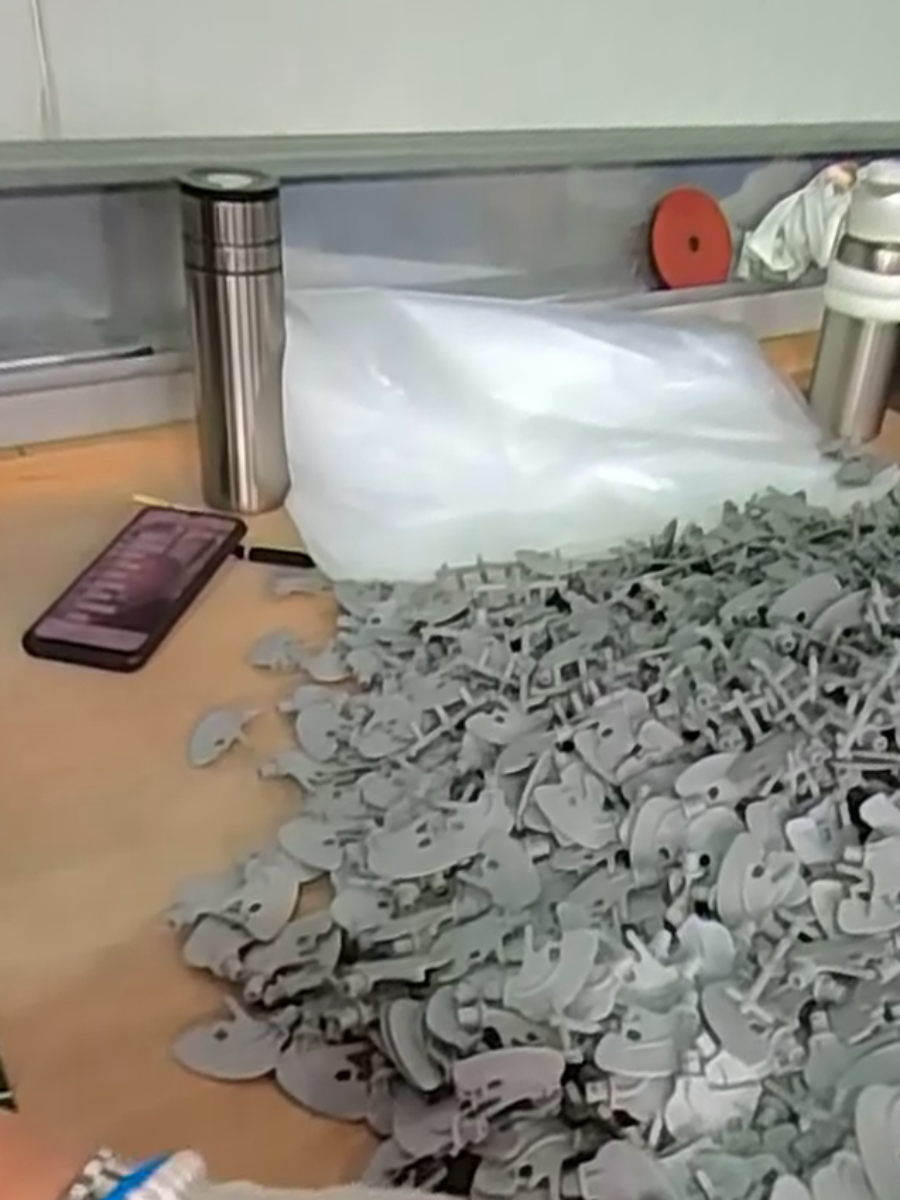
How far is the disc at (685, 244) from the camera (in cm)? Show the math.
Opposite edges: (691, 186), (691, 287)
Physical span across the line of sight ≈ 10.6 cm
Span in pixels = 287 - 186 = 101 px
Focal length ≈ 1130 px
Distance from the camera = focal length × physical span / span in pixels = 1130 × 10.6 / 101 = 118.6 cm
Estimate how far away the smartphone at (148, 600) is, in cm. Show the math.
Opposite edges: (24, 648), (244, 522)
Physical span across the line of sight ≈ 16.4 cm
Span in pixels = √((244 - 24)² + (648 - 522)²) = 254 px
Distance from the camera = focal length × physical span / span in pixels = 1130 × 16.4 / 254 = 73.0 cm
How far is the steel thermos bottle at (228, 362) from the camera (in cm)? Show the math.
Opposite edges: (228, 170), (243, 513)
Physical span across the line of sight ≈ 24.5 cm
Span in pixels = √((243 - 228)² + (513 - 170)²) = 343 px
Distance from the camera = focal length × physical span / span in pixels = 1130 × 24.5 / 343 = 80.7 cm
